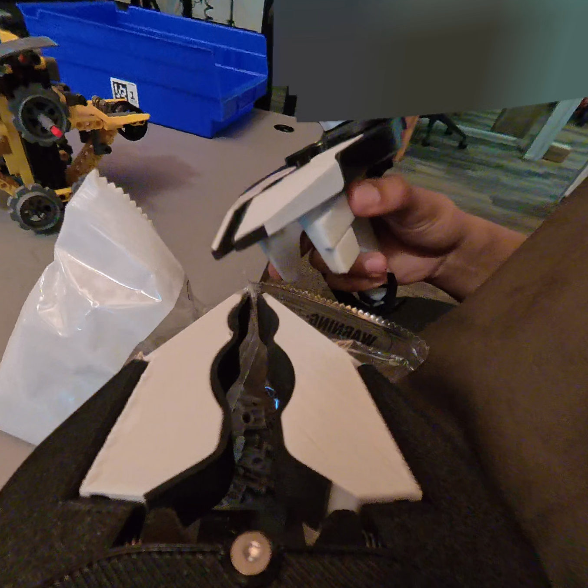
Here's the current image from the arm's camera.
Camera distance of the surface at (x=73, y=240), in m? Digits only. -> 0.128
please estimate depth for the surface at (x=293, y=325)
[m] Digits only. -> 0.111
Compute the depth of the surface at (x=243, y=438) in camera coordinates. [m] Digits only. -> 0.153
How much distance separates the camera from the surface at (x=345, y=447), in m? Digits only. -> 0.071
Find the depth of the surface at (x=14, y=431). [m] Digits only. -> 0.152
